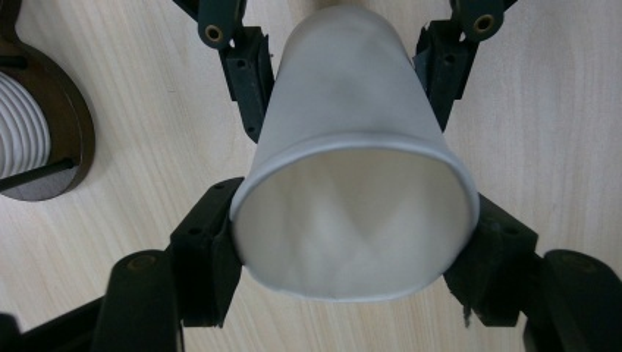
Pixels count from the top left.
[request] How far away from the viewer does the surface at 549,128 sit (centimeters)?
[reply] The surface at 549,128 sits about 18.0cm away.
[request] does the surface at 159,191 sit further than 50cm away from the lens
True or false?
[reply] false
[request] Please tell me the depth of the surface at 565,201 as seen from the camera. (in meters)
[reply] It's roughly 0.192m from the lens.
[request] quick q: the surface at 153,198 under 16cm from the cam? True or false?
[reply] false
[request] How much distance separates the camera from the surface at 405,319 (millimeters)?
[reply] 230mm, roughly.
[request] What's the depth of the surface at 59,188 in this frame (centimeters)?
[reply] It's about 21.5cm away.
